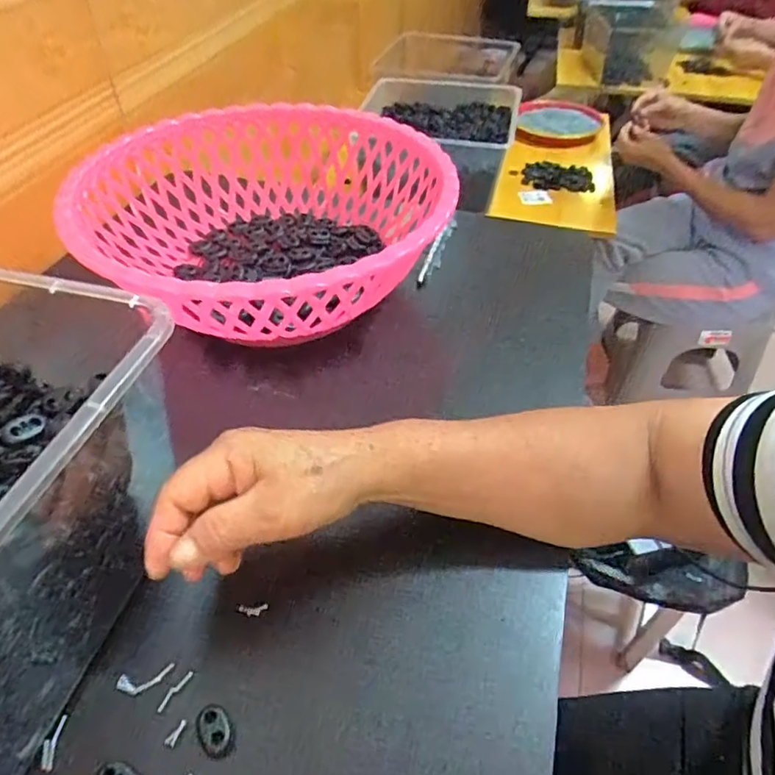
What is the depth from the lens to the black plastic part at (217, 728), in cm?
27.7
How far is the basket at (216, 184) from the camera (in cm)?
49.2
